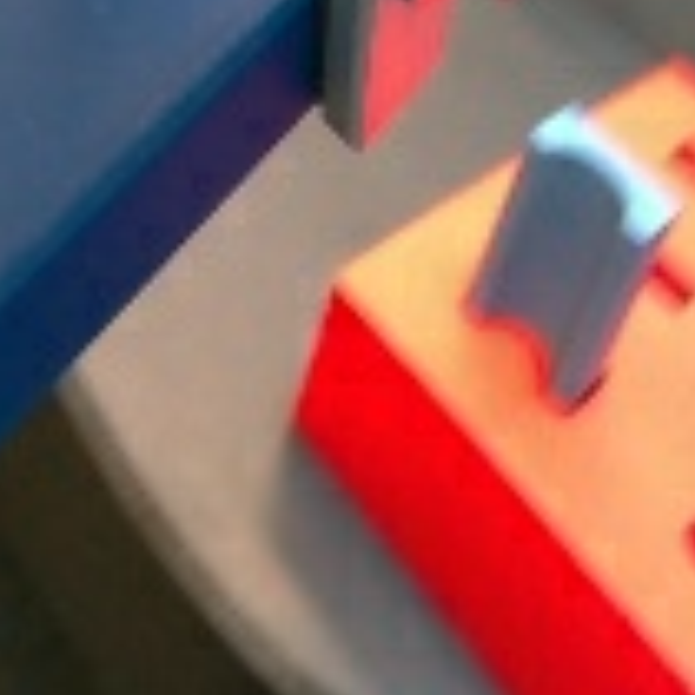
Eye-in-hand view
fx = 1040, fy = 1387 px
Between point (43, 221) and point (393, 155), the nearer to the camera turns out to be point (43, 221).
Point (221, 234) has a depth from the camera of 38.4 cm.
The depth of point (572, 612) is 28.9 cm.
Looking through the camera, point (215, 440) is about 33.0 cm away.
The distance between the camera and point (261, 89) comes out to 13.3 cm.
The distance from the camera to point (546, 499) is 28.9 cm.
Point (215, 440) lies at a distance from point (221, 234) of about 7.6 cm.
